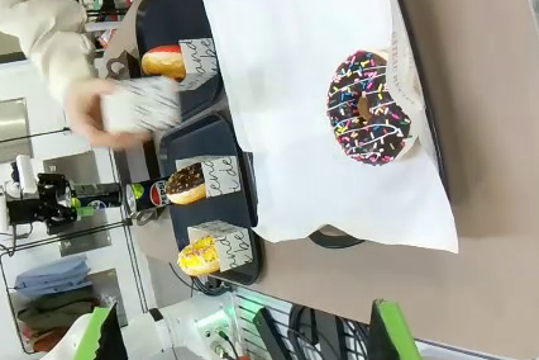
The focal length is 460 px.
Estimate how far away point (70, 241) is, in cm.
376.9
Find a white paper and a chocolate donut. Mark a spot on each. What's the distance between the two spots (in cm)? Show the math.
White paper: at (222, 173), depth ≈ 65.3 cm
Chocolate donut: at (371, 124), depth ≈ 34.4 cm
Offset in the image plane ≈ 12.7 cm
Depth offset = 65.3 - 34.4 = 30.9 cm
Straight-line distance = √(offset in the image plane² + depth offset²) = √(12.7² + 30.9²) = 33.4 cm
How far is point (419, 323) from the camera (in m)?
0.393
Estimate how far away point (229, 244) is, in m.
0.645
